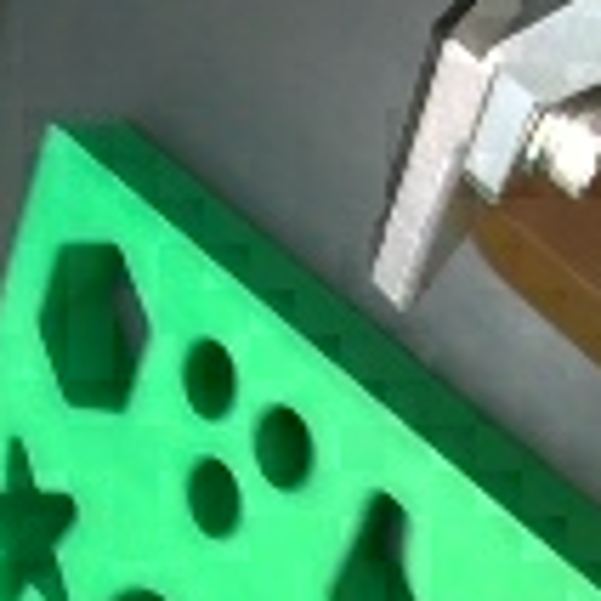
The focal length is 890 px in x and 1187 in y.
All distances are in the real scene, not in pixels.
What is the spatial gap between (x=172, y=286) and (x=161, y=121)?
0.248 feet

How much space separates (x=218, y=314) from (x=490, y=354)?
3.74 inches

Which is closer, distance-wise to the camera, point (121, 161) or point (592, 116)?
point (592, 116)

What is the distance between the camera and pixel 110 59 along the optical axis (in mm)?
375

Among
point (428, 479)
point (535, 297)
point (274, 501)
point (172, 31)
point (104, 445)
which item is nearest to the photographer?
point (535, 297)

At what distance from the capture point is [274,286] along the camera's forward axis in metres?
0.320

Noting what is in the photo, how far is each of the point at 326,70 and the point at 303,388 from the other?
9.5cm

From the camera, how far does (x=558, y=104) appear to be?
109 mm

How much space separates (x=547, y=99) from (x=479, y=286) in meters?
0.220

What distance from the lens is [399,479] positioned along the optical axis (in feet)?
0.950

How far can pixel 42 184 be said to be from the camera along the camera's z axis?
336 millimetres

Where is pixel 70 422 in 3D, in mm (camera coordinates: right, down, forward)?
(-89, 36, 341)

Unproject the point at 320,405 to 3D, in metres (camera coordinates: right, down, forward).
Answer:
(0.006, 0.025, 0.298)

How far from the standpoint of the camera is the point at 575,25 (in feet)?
0.340

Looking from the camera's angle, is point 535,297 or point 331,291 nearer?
point 535,297

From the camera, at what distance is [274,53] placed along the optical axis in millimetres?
345

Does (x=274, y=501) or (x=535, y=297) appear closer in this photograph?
(x=535, y=297)

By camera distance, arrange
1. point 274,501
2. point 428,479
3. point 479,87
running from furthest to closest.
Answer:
1. point 274,501
2. point 428,479
3. point 479,87

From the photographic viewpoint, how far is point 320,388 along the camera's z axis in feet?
0.975

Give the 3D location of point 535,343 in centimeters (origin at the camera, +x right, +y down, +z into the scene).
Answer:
(7.8, 1.0, 31.9)

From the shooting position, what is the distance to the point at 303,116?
1.126 feet

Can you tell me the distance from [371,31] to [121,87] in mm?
112

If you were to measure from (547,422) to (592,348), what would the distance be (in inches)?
4.34
